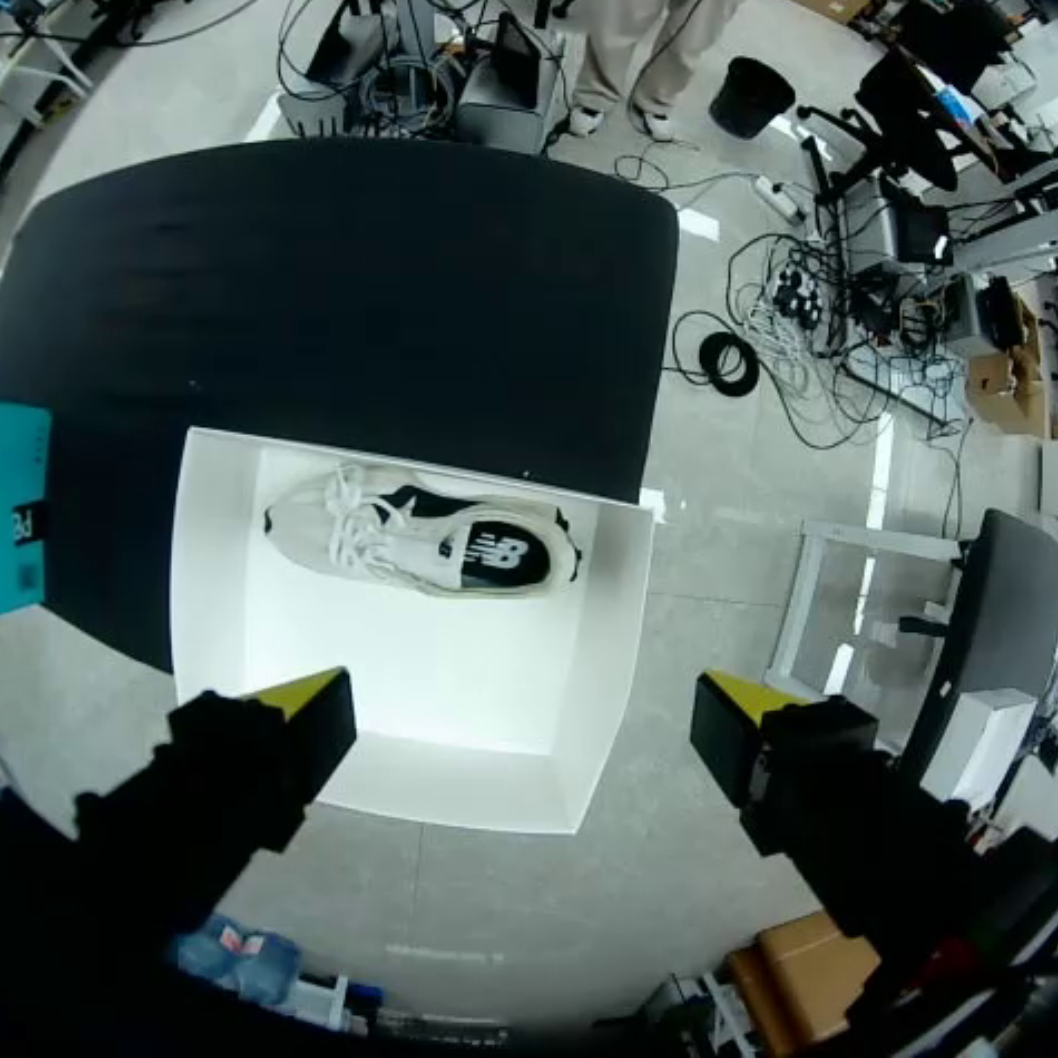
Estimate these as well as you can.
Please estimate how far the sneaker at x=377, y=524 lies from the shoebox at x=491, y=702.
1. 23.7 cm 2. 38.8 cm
1
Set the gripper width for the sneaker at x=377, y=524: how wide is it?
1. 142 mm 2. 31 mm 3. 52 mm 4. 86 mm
4
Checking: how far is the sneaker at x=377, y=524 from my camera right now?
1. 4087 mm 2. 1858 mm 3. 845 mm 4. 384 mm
4
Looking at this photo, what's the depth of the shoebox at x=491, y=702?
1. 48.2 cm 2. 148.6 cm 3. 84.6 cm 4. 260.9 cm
1
